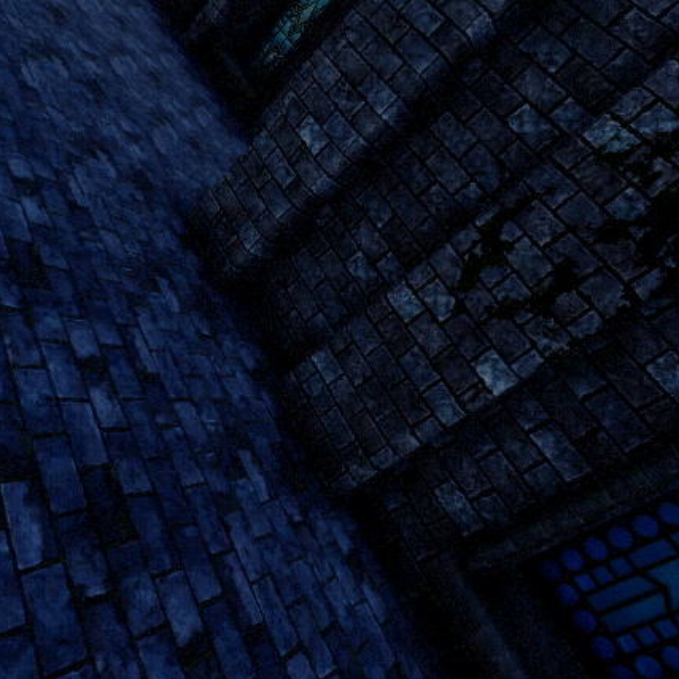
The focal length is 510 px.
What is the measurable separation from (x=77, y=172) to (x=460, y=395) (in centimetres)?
330

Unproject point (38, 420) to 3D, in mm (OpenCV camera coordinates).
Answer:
(-1397, 377, 2194)

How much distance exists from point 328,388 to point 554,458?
4.98ft

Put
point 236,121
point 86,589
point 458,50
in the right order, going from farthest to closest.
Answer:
point 236,121, point 458,50, point 86,589

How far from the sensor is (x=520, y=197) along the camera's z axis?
10.8 feet

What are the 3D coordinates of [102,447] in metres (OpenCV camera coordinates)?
(-1.18, 0.54, 2.39)

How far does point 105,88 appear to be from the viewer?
5.28 meters

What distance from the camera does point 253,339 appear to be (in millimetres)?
4308

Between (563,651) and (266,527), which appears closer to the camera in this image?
(266,527)

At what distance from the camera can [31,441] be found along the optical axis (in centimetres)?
210

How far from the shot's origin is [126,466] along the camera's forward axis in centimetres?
243

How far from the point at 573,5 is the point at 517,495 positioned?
3223 millimetres

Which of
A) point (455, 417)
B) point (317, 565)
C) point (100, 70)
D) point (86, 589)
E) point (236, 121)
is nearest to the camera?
point (86, 589)

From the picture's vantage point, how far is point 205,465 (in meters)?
2.90

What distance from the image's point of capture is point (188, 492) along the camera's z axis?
8.73ft

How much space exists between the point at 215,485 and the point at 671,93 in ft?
10.9

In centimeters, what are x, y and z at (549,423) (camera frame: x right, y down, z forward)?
(128, 53, 339)

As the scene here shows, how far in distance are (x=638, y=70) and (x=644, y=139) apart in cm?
63

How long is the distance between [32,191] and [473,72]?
10.6ft

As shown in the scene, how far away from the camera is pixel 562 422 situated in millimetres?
3362

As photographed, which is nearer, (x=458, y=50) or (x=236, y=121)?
(x=458, y=50)

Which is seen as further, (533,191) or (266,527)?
(533,191)

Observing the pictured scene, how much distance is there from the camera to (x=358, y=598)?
10.7 ft
